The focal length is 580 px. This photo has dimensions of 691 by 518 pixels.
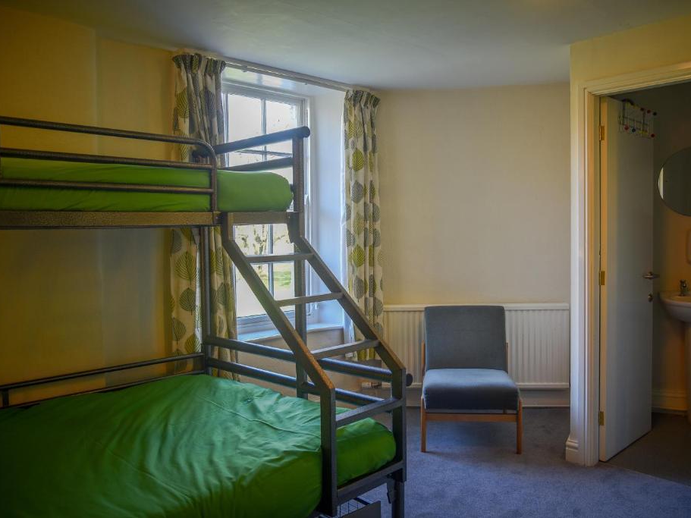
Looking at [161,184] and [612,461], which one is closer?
[161,184]

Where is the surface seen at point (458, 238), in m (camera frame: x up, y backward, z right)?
(0.16, -4.59, 0.90)

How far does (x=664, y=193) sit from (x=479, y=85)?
1579 millimetres

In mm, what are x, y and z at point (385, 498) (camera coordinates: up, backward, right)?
(-1279, -3102, 215)

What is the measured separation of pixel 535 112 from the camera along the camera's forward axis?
447 centimetres

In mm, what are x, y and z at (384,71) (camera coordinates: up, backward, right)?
(1260, -3910, 266)

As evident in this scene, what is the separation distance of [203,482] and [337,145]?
303 cm

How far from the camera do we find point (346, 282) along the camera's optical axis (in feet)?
14.3

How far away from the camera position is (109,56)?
3197 mm

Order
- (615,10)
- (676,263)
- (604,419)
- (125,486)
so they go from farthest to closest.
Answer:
1. (676,263)
2. (604,419)
3. (615,10)
4. (125,486)

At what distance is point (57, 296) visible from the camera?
2.90 metres

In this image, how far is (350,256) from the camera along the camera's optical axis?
14.1 feet

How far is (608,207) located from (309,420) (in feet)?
7.14

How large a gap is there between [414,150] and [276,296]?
1567 mm

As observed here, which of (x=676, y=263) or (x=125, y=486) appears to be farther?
(x=676, y=263)

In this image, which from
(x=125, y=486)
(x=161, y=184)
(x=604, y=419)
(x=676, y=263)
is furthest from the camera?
(x=676, y=263)

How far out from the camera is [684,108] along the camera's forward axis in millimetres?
4176

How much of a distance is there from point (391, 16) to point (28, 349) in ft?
7.81

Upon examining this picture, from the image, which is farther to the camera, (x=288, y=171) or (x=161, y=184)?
(x=288, y=171)

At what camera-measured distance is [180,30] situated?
307cm

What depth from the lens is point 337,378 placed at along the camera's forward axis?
4.40m

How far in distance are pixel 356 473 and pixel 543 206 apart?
3.00m

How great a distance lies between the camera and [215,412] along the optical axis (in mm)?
2607
